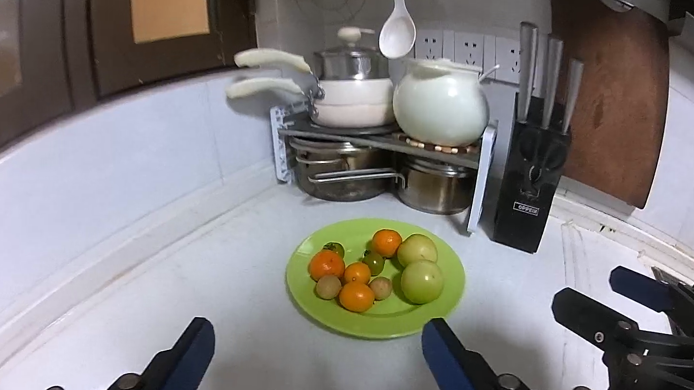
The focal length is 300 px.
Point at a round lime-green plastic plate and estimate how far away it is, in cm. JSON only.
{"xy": [393, 317], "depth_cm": 30.3}
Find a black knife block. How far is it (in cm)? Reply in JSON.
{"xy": [538, 156], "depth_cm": 30.6}
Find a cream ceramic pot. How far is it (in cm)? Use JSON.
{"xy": [441, 105], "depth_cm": 35.5}
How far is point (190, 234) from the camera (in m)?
0.483
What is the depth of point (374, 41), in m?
0.453
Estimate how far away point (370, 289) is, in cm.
31.8
